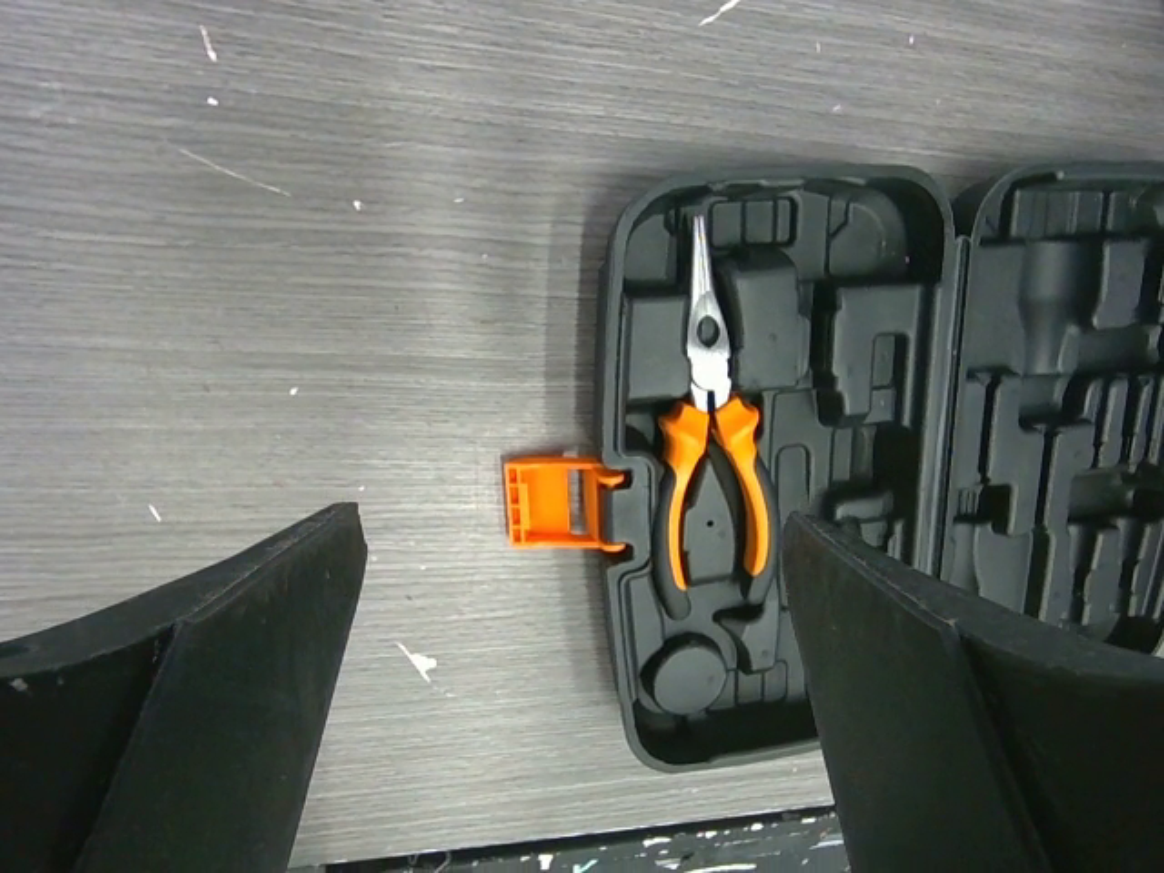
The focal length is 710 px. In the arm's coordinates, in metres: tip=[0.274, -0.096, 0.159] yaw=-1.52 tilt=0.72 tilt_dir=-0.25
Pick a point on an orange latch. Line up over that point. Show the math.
Orange latch: pixel (548, 517)
Spot straight below the gripper: (480, 413)
Gap right in the image ≈ 0.027 m
Gap up in the image ≈ -0.043 m
Image right, in the arm's axes = (cos(yaw), sin(yaw)) = (cos(-1.52), sin(-1.52)) = (0.051, -0.999)
Image up, in the arm's axes = (-sin(yaw), cos(yaw)) = (0.999, 0.051)
Move = gap right · image right + gap up · image up = 0.027 · (0.051, -0.999) + (-0.043) · (0.999, 0.051) = (-0.042, -0.029) m
Goal = tip + move = (0.274, -0.096) + (-0.042, -0.029) = (0.232, -0.125) m
Length of the move = √((-0.042)² + (-0.029)²) = 0.051 m
Lined up before moving (within 0.02 m)? 0.051 ≥ 0.02, so no
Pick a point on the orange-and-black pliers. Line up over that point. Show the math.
Orange-and-black pliers: pixel (717, 413)
Spot straight below the gripper: (480, 413)
Gap right in the image ≈ 0.091 m
Gap up in the image ≈ 0.002 m
Image right, in the arm's axes = (cos(yaw), sin(yaw)) = (cos(-1.52), sin(-1.52)) = (0.051, -0.999)
Image up, in the arm's axes = (-sin(yaw), cos(yaw)) = (0.999, 0.051)
Move = gap right · image right + gap up · image up = 0.091 · (0.051, -0.999) + 0.002 · (0.999, 0.051) = (0.007, -0.091) m
Goal = tip + move = (0.274, -0.096) + (0.007, -0.091) = (0.281, -0.187) m
Length of the move = √(0.007² + (-0.091)²) = 0.091 m
Lined up before moving (within 0.02 m)? 0.091 ≥ 0.02, so no
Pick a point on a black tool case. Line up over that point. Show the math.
Black tool case: pixel (948, 364)
Spot straight below the gripper: (480, 413)
Gap right in the image ≈ 0.191 m
Gap up in the image ≈ 0.021 m
Image right, in the arm's axes = (cos(yaw), sin(yaw)) = (cos(-1.52), sin(-1.52)) = (0.051, -0.999)
Image up, in the arm's axes = (-sin(yaw), cos(yaw)) = (0.999, 0.051)
Move = gap right · image right + gap up · image up = 0.191 · (0.051, -0.999) + 0.021 · (0.999, 0.051) = (0.031, -0.190) m
Goal = tip + move = (0.274, -0.096) + (0.031, -0.190) = (0.305, -0.286) m
Length of the move = √(0.031² + (-0.190)²) = 0.193 m
Lined up before moving (within 0.02 m)? 0.193 ≥ 0.02, so no
